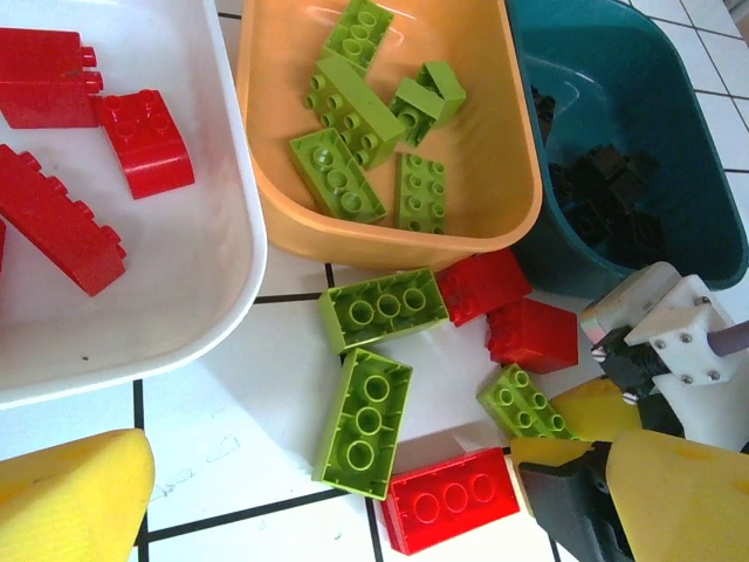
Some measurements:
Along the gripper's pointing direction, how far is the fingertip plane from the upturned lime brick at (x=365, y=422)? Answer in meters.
~0.101 meters

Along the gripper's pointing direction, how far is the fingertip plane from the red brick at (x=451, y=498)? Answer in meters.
~0.082 meters

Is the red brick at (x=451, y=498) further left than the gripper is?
no

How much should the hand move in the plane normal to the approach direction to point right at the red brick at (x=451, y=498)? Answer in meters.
right 0.036 meters and down 0.117 meters

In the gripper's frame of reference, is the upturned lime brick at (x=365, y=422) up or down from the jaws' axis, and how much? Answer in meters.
down 0.086 meters

